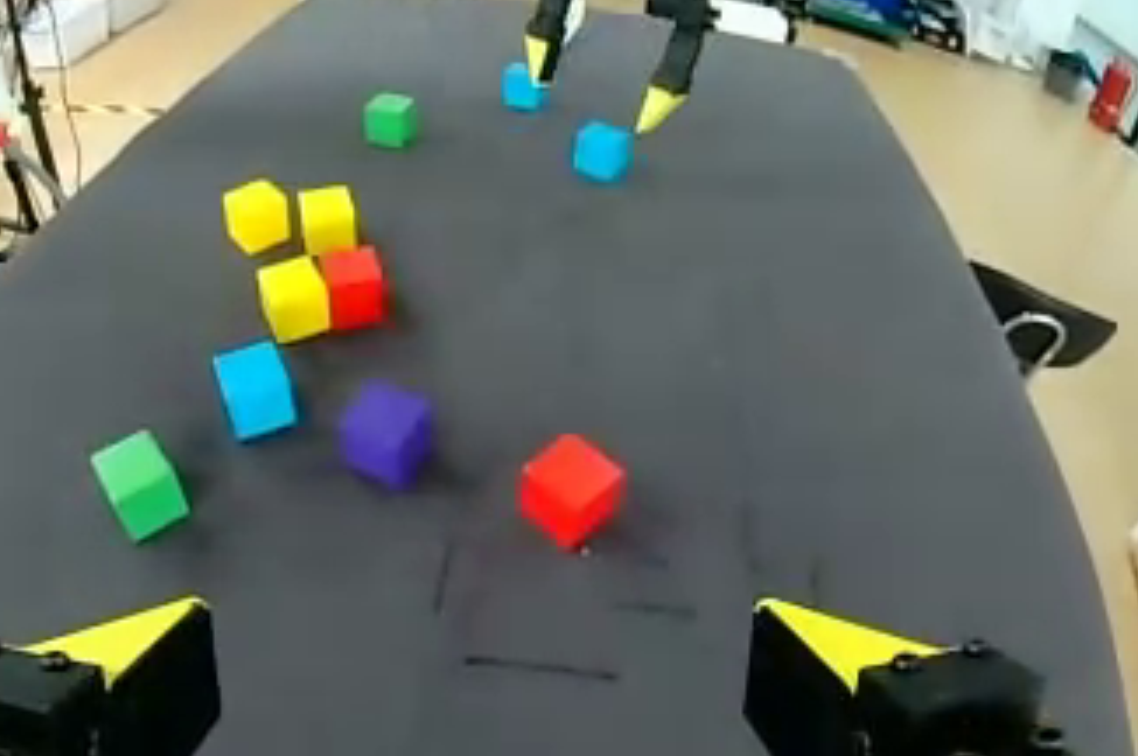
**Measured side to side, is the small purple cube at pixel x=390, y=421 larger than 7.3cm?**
No

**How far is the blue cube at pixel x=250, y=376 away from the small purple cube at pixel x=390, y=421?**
0.071m

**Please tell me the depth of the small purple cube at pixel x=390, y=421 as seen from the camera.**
0.307m

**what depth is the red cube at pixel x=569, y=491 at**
0.290m

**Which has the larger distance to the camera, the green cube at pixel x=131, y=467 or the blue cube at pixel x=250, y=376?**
The blue cube

